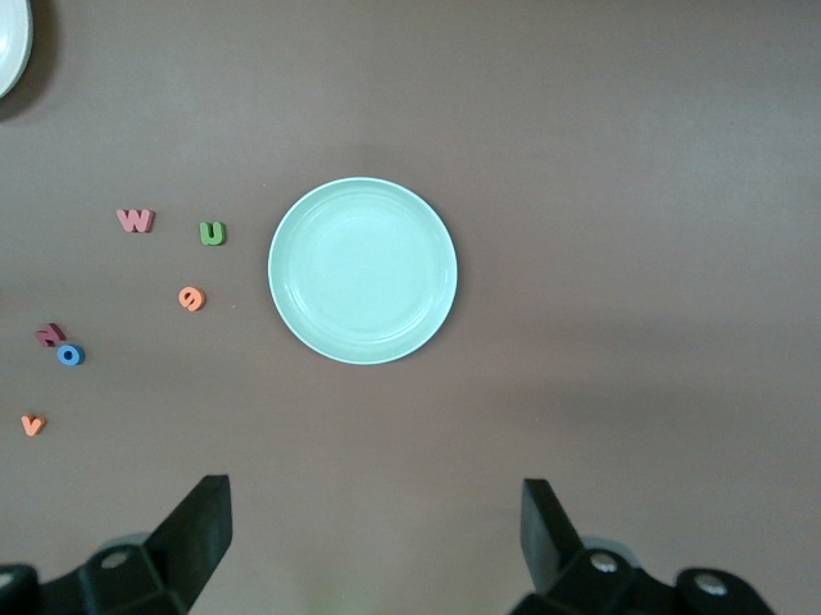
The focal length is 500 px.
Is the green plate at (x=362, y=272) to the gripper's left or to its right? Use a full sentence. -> For alignment with the green plate at (x=362, y=272), the direction of travel is left.
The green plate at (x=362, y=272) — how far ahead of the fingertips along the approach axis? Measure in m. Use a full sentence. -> Counting only the direction the gripper points, the green plate at (x=362, y=272) is ahead of the jaw tips by 0.39 m.
